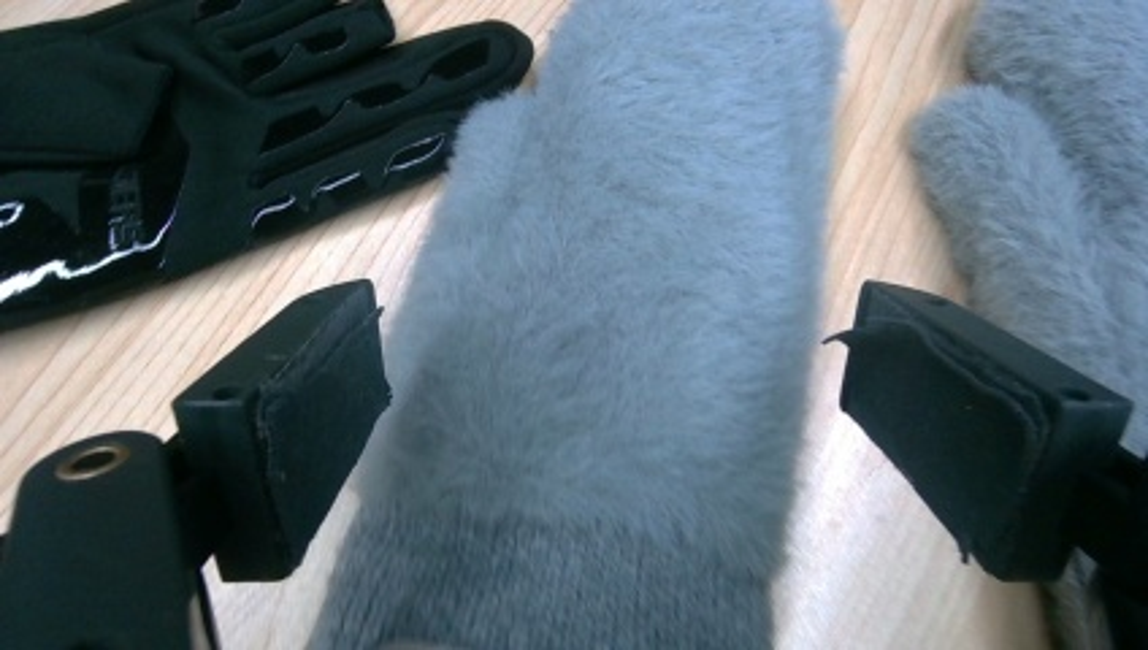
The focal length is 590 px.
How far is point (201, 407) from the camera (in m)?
0.064
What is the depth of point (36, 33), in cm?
17.0
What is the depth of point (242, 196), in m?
0.150
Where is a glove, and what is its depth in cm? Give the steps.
Location: (575, 250)
Edge pixels: (401, 299), (808, 360)
Size in the image = sqrt((808 - 401)^2 + (360 - 299)^2) = 412 px
Actual size: about 10.1 cm
Distance = focal length * actual size / size in the image = 590 * 10.1 / 412 = 14.5 cm
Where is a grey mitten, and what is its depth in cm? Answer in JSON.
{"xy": [1030, 144], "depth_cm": 15.2}
